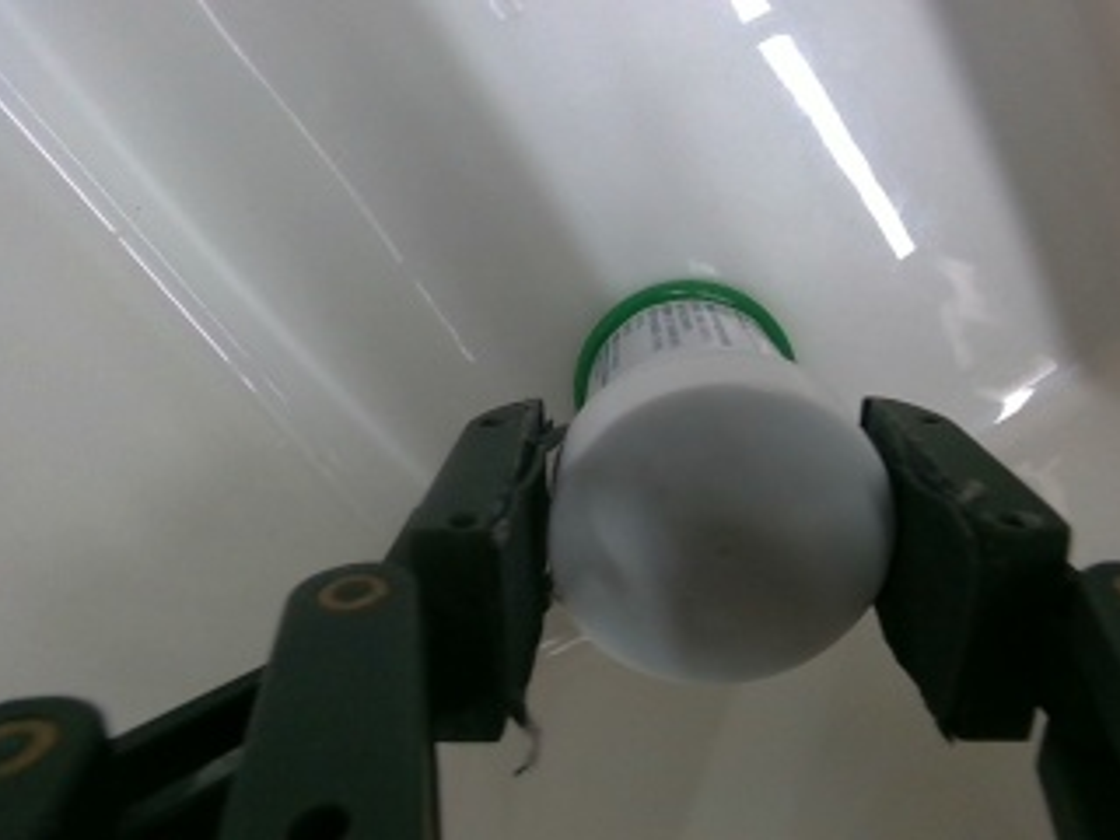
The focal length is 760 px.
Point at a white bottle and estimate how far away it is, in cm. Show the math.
Position in the image: (708, 509)
Edges: (554, 481), (887, 481)
Size in pixels = 887 - 554 = 333 px
Physical size: about 3.7 cm
Distance = focal length * physical size / size in pixels = 760 * 3.7 / 333 = 8.4 cm
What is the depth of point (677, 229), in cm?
12.8
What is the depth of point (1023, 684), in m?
0.074
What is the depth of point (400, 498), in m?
0.146
